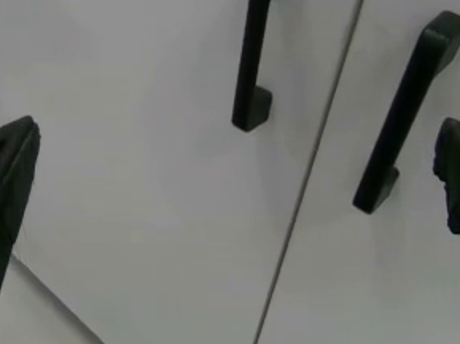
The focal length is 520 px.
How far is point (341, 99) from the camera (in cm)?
25.6
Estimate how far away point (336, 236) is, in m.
0.297
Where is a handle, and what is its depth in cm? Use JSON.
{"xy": [441, 35], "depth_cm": 18.9}
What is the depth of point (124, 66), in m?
0.364
